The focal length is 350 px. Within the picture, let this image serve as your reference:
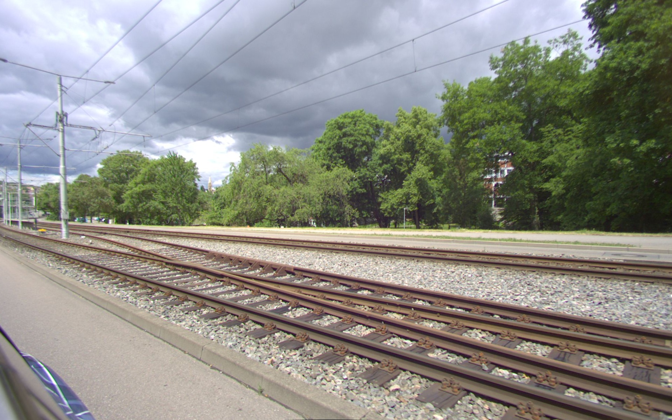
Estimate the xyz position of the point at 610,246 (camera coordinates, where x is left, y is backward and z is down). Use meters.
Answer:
(-9.47, -11.82, 1.25)

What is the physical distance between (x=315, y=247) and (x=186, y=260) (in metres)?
4.43

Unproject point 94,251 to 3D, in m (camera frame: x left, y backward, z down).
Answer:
(10.28, -15.18, 1.78)

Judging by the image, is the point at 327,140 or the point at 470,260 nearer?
the point at 470,260

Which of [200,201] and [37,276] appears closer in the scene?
[37,276]

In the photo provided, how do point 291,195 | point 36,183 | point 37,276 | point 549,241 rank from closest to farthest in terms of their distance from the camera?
point 37,276
point 549,241
point 291,195
point 36,183

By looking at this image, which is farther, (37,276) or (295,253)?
(295,253)

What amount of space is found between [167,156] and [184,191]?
6057 mm

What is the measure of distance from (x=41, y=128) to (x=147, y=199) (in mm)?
41760

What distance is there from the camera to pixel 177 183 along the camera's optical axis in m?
56.6

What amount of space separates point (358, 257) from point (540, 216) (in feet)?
118

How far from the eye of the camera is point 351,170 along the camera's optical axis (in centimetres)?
4614

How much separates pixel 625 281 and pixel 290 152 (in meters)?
41.4

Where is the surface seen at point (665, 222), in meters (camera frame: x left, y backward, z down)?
(-32.51, -33.94, 1.31)

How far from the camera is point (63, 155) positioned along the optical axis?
77.2 feet

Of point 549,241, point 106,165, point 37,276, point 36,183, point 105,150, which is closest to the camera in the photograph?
point 37,276

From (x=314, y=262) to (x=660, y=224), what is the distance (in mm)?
39480

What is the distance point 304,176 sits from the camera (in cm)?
4440

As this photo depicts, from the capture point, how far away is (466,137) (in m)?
38.4

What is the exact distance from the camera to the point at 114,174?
251 feet

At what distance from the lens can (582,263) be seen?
8.52m

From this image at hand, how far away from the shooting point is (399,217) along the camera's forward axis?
160 feet

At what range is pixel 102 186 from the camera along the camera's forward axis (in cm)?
7711
